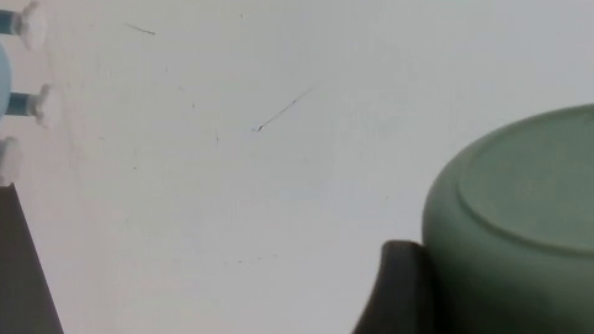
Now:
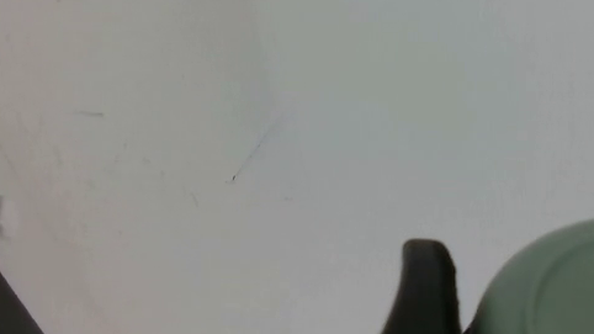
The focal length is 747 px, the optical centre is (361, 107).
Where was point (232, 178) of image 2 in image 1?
[259, 128]
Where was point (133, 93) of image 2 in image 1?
[188, 20]
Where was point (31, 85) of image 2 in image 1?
out of view
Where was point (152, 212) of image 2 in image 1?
[171, 141]
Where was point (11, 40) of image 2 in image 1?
out of view
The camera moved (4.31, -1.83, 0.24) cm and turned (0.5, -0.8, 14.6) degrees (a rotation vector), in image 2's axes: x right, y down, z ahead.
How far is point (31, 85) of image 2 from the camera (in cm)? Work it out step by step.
Match in image 1: out of view, so can't triangulate
Depth ≈ 65.6 cm
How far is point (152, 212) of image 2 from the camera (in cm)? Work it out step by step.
Match in image 1: (171, 141)
Lens distortion: small
Corrected for the turn = (171, 141) rotated by (-0.5, 0.8, -14.6) degrees = (197, 193)
Shift in x = 197 − 152 = 45 px
Pixels from centre = 197 − 361 = -164 px
Depth = (focal length × move right − pixels from centre × move ahead) / shift = (747 × 4.31 − (-164) × 0.24) / 45 = (3219.57 − (-39.36)) / 45 = 3258.93 / 45 = 72.4 cm
